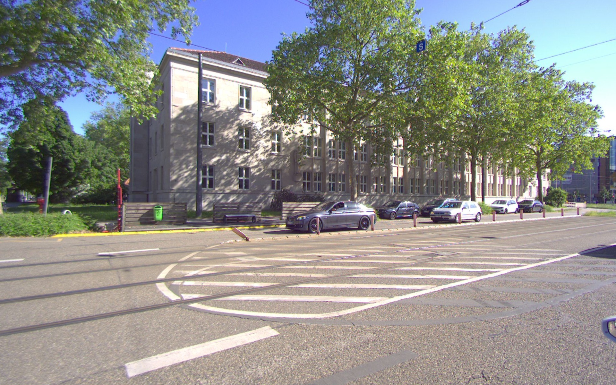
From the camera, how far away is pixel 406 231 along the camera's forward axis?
13962 millimetres

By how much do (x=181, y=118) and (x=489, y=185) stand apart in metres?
50.1

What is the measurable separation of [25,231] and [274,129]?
67.6 ft

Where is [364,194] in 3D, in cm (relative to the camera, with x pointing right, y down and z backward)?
(626, -5, -3669)

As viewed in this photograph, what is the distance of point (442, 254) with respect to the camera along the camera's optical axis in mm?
8586

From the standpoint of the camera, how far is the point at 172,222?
680 inches

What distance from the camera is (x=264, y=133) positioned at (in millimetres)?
29524

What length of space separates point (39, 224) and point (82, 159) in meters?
50.4

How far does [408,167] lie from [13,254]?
39252mm

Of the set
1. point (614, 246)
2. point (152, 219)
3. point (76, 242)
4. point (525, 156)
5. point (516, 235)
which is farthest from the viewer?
point (525, 156)

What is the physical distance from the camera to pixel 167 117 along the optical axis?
2508 centimetres

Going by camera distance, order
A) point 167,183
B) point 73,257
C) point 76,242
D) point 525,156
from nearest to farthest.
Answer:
point 73,257 → point 76,242 → point 167,183 → point 525,156

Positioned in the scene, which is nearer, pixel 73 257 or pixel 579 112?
pixel 73 257

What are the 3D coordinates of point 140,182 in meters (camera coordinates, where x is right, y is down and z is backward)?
(-18.58, -1.33, -34.50)

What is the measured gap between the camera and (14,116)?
17.7 metres

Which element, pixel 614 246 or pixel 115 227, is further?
pixel 115 227

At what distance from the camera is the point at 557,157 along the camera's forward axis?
46.1 m

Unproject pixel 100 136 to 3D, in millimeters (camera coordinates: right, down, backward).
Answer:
(-44844, -11955, -67534)

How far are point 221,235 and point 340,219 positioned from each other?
5.51 m

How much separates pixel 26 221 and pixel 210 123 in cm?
1695

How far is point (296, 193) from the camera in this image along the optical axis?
103ft

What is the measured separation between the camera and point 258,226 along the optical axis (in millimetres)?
17810
